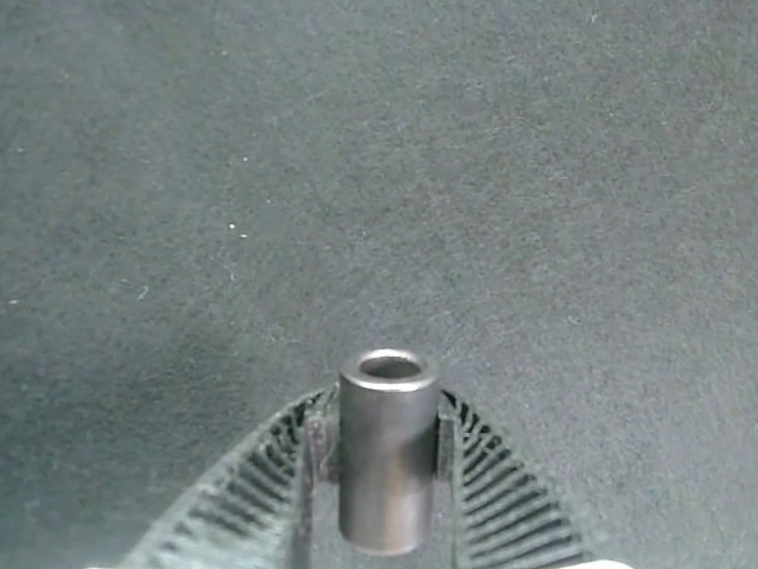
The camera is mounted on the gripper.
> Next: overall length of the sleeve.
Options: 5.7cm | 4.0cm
4.0cm
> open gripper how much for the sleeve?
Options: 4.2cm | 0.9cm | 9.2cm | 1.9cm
1.9cm
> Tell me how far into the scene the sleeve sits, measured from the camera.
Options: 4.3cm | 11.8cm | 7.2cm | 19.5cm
11.8cm
